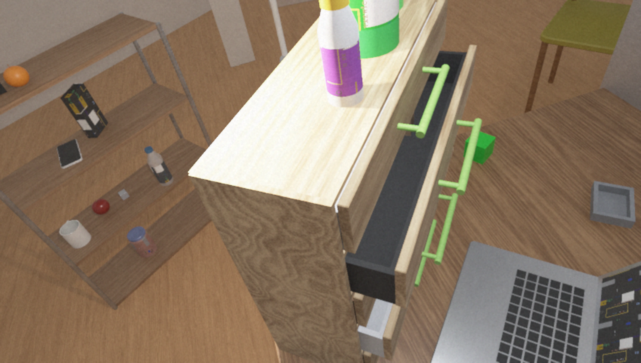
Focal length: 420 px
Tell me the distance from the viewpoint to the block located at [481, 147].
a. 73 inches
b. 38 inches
b
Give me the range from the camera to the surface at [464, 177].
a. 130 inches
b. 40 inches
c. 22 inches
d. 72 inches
c
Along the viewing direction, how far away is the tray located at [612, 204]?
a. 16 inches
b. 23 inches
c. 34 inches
c
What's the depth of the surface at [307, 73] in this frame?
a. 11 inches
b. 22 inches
b
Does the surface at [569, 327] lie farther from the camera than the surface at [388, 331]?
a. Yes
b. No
a
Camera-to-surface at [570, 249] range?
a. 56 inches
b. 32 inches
b
